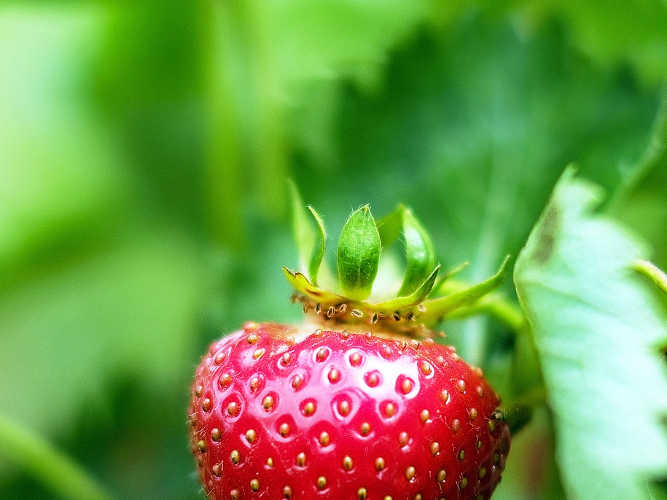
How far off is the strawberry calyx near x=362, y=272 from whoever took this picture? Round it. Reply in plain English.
The strawberry calyx near x=362, y=272 appears at a camera distance of 15 cm.
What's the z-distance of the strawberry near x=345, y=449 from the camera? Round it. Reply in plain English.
From where the picture was taken, the strawberry near x=345, y=449 is about 15 cm away.
